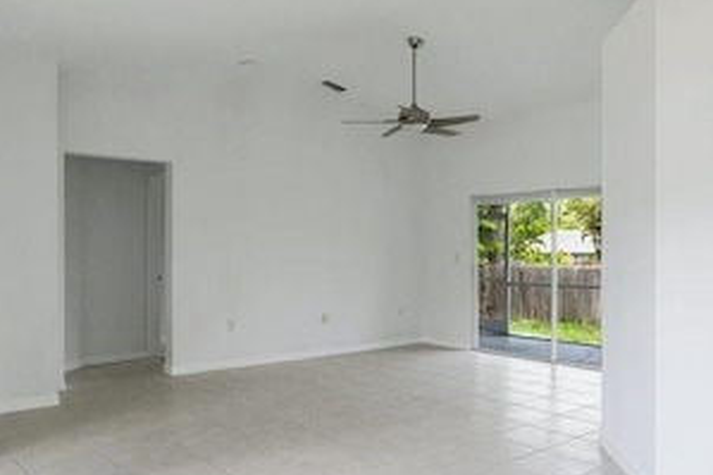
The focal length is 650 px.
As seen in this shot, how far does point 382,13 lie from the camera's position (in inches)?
211

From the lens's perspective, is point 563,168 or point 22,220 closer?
point 22,220

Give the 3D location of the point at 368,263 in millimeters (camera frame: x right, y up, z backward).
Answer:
(189, -361, -8406)

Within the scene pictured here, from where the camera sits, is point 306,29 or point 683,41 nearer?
point 683,41

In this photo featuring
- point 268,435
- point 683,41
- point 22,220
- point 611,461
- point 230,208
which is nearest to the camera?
point 683,41

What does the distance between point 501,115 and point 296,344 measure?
376cm

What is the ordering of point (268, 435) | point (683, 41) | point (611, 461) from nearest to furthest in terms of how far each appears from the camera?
point (683, 41) → point (611, 461) → point (268, 435)

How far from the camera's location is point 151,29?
5.11 metres

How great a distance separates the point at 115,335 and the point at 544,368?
16.6ft

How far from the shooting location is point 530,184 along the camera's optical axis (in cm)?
761

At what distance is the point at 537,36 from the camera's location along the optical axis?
581 centimetres

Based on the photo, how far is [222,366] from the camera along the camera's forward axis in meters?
7.17

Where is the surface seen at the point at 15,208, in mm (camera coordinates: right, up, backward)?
(-2747, 215, -5473)

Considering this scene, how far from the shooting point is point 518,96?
728 cm

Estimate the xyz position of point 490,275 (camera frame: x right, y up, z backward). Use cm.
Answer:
(181, -53, -847)

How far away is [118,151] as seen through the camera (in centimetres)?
652

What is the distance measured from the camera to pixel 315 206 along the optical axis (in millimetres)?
7934

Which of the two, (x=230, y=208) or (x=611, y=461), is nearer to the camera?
(x=611, y=461)

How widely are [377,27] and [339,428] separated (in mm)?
3480

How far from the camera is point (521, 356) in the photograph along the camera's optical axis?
25.4 feet

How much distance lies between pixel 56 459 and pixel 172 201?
126 inches

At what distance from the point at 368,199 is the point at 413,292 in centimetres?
151

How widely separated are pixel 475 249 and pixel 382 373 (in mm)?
2352
